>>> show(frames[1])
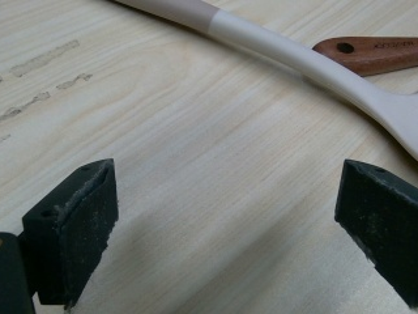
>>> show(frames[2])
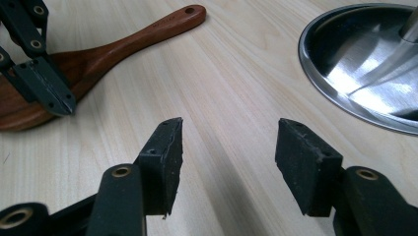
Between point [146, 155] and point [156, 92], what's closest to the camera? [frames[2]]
point [146, 155]

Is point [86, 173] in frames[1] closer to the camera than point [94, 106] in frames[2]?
yes

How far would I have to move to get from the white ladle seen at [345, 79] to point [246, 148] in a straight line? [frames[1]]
about 62 mm

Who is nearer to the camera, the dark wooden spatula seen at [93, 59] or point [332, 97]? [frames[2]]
point [332, 97]

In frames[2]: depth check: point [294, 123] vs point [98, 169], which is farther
point [98, 169]

